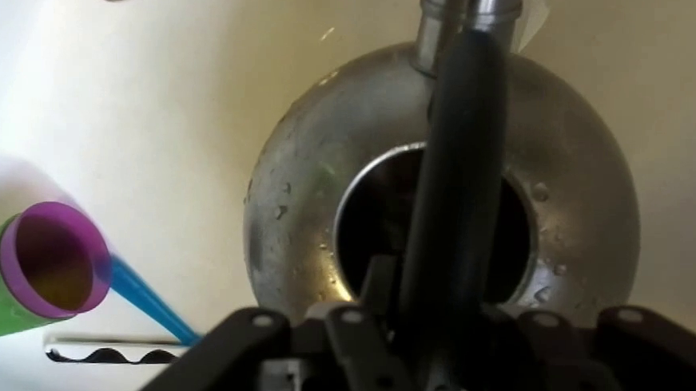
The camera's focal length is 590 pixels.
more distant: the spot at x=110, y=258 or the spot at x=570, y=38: the spot at x=110, y=258
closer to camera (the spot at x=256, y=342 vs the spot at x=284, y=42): the spot at x=256, y=342
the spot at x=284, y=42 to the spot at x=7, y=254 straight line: 207 mm
